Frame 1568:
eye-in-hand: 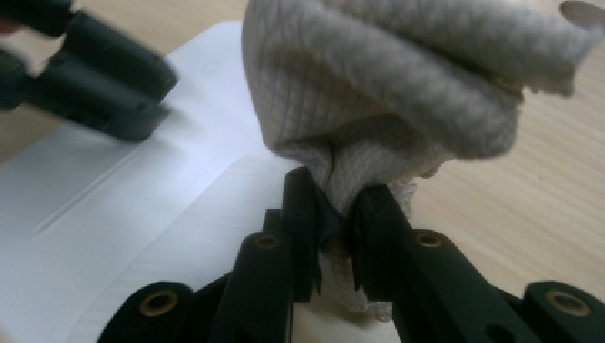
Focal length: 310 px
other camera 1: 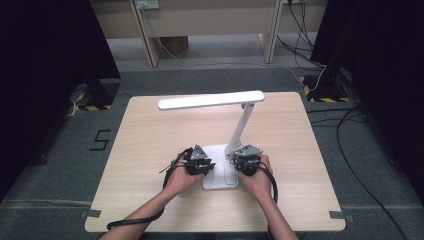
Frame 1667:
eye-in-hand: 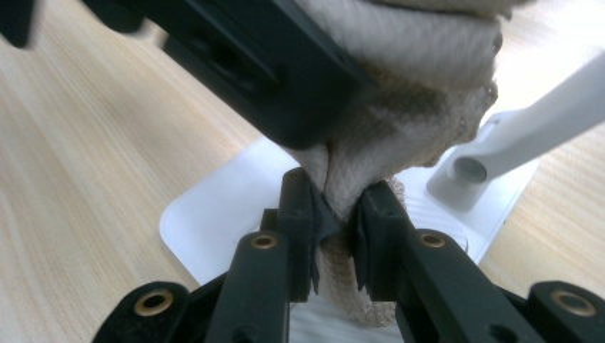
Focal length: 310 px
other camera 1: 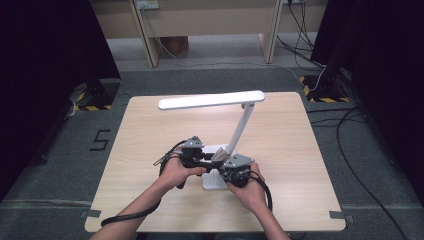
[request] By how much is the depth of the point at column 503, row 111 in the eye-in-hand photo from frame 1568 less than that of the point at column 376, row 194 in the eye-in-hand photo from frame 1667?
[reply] 1.2 in
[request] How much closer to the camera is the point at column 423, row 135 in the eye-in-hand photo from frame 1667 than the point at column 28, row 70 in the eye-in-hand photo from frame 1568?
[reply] 1.0 in
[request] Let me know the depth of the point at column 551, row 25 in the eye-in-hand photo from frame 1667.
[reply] 11.0 in
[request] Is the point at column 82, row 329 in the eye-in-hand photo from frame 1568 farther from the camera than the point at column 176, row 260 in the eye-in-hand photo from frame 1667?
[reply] no
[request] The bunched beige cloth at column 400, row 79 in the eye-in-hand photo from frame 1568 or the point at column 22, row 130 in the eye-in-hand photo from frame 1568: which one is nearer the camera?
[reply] the bunched beige cloth at column 400, row 79 in the eye-in-hand photo from frame 1568
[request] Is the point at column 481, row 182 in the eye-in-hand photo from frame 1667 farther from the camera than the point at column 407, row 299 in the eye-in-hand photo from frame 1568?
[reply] yes
